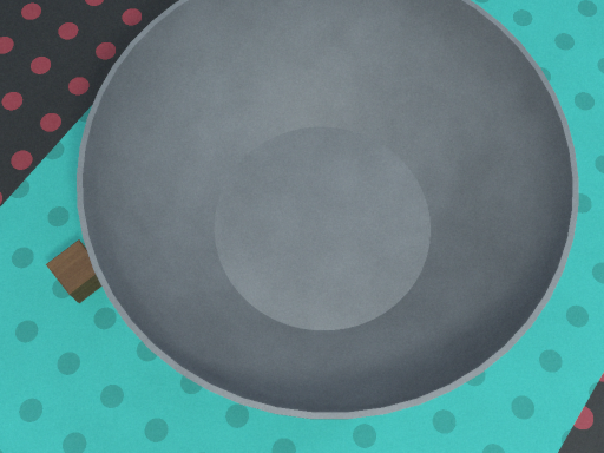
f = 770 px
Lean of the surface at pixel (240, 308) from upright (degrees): 50°
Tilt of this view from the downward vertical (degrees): 20°
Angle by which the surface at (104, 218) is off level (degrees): 72°
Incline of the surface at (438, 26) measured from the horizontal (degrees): 71°
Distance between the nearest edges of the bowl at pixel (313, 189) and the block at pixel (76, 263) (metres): 0.030 m
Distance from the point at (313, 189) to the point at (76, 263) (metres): 0.144 m
